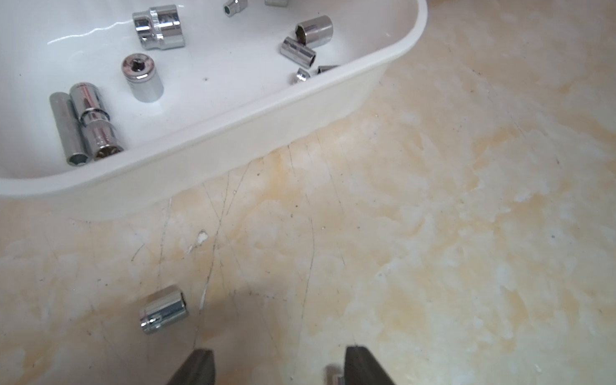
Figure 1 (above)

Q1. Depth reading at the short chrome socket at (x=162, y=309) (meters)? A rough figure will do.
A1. 0.13 meters.

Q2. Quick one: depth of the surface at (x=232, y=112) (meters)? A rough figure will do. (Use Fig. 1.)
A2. 0.11 meters.

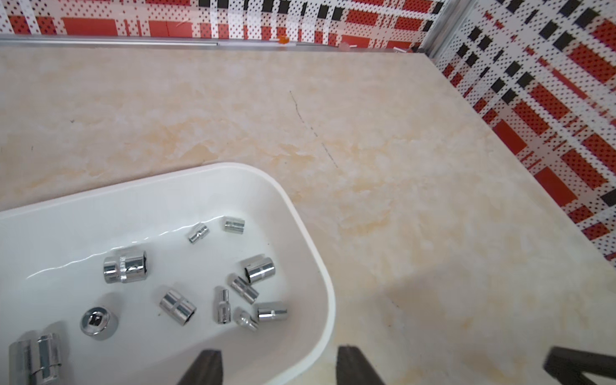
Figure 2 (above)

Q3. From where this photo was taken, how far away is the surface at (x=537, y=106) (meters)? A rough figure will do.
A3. 0.57 meters.

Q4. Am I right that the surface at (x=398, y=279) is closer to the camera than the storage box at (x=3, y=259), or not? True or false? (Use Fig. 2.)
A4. False.

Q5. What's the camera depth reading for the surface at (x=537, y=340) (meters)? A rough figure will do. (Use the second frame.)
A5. 0.33 meters.

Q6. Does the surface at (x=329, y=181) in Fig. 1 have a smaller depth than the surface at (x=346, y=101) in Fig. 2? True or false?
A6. True.

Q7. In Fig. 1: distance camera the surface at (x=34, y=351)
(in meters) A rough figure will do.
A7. 0.12 meters.

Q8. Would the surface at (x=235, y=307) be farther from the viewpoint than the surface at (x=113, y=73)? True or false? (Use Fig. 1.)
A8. False.

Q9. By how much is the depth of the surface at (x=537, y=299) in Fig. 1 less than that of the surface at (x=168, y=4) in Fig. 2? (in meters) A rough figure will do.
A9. 0.25 meters.

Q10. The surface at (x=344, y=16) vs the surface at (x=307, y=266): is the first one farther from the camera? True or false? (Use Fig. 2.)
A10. True.

